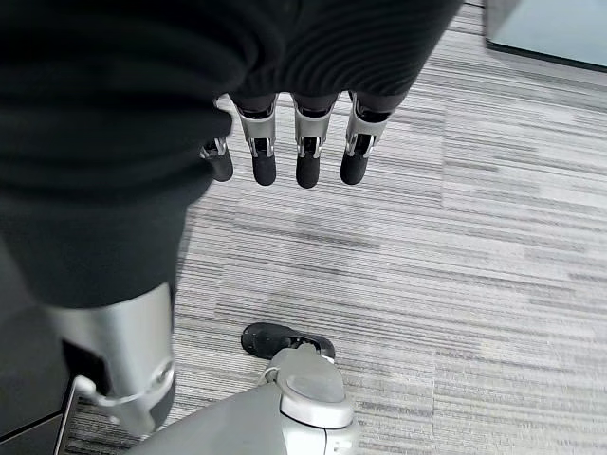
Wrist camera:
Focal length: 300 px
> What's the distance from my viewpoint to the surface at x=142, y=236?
6.5 centimetres
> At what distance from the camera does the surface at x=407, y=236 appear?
64.5 centimetres
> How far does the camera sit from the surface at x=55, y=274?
6.8 centimetres
